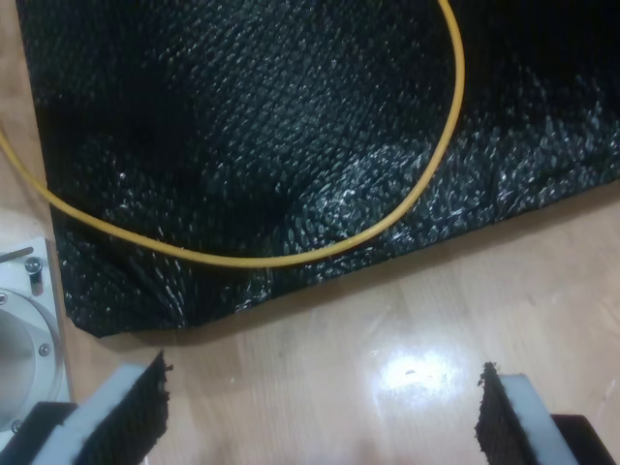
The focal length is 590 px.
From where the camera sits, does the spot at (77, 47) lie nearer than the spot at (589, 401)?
No

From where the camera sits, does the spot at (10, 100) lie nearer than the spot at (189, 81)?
No

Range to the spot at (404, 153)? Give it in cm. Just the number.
39.9

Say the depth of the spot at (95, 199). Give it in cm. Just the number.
41.1

